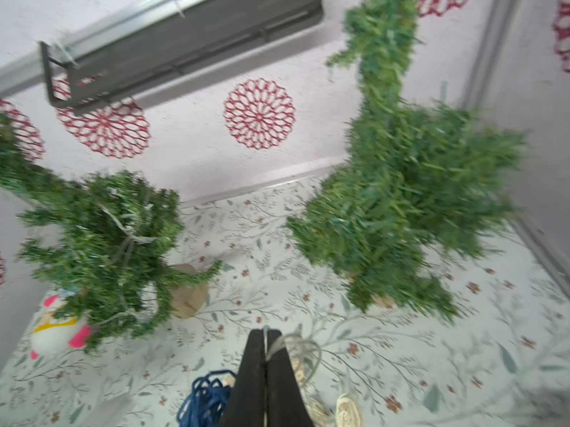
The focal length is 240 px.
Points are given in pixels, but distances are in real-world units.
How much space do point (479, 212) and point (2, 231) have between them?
103.0cm

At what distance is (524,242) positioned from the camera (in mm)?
429

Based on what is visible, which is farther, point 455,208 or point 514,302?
point 514,302

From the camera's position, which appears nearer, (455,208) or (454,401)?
(455,208)

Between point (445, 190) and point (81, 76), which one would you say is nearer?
point (445, 190)

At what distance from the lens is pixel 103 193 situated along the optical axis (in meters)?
0.312

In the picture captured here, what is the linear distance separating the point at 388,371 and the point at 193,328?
13.92 inches

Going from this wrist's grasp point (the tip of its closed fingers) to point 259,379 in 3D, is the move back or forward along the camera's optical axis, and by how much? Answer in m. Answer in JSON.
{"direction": "back", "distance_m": 0.027}

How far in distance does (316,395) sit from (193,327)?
0.260 metres

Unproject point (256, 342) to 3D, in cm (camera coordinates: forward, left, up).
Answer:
(8.6, 1.1, -4.4)

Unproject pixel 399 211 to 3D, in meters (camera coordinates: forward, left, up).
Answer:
(0.201, -0.092, 0.001)

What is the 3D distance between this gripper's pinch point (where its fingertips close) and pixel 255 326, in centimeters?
38.6

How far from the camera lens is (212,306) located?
494 millimetres

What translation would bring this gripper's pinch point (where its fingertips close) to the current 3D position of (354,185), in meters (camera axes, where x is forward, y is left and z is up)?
(0.133, -0.071, 0.074)

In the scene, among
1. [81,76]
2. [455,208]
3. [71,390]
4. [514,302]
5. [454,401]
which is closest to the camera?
[455,208]

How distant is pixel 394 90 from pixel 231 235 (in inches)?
19.05

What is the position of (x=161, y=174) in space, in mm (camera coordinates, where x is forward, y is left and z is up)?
(672, 364, 107)

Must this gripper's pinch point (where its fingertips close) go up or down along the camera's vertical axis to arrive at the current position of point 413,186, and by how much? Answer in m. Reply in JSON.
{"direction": "up", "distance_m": 0.070}

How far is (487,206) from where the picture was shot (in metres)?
0.189

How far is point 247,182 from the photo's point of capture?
0.715 m

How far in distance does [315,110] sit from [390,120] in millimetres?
392

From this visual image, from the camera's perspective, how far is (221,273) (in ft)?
1.756

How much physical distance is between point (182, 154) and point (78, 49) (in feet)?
0.915

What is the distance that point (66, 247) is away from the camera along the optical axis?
0.298 meters

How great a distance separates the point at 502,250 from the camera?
1.407ft

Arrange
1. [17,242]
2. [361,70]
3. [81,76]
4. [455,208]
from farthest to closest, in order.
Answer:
[17,242] → [81,76] → [455,208] → [361,70]

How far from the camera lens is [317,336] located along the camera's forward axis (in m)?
0.416
